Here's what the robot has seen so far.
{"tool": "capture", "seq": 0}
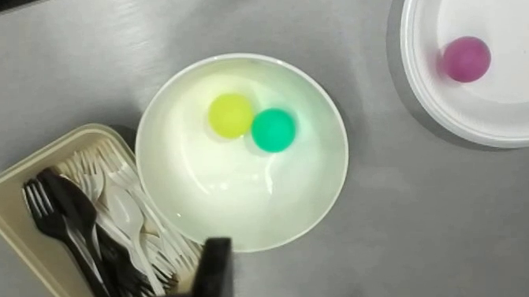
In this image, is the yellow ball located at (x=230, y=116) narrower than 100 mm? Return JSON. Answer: {"estimate": true}
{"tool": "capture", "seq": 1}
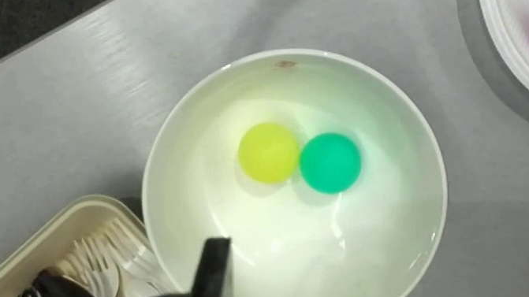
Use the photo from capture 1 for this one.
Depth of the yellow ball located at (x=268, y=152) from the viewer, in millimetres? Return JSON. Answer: {"estimate_mm": 366}
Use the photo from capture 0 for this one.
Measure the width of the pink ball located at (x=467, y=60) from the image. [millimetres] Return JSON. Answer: {"estimate_mm": 42}
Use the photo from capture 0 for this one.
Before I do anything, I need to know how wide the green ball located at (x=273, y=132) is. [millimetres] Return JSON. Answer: {"estimate_mm": 40}
